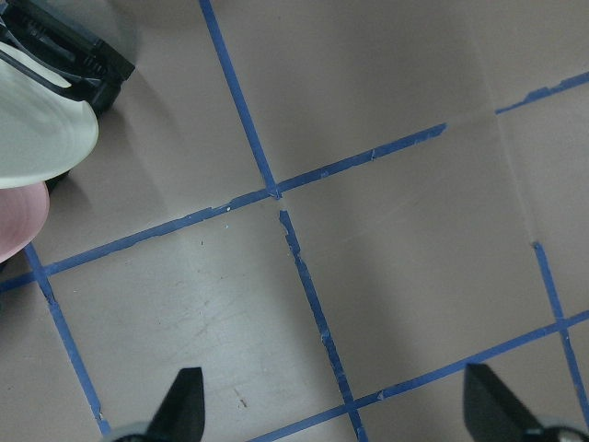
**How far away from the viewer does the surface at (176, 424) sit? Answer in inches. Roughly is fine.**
5 inches.

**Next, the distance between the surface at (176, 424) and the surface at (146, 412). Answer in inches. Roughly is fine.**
14 inches.

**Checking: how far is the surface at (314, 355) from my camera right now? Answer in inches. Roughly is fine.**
17 inches.

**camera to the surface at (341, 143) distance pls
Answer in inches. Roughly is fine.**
17 inches.

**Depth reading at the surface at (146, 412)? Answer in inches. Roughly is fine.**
17 inches.

